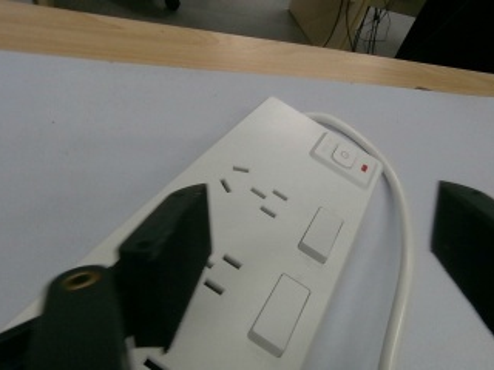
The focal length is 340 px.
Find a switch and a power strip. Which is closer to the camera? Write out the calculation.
Switch: at (269, 333), depth: about 12.0 cm
Power strip: at (290, 179), depth: about 17.3 cm
Comparison: 12.0 < 17.3
Closer: switch
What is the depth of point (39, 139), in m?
0.166
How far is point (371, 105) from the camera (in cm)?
30.0
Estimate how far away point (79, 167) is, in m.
0.164
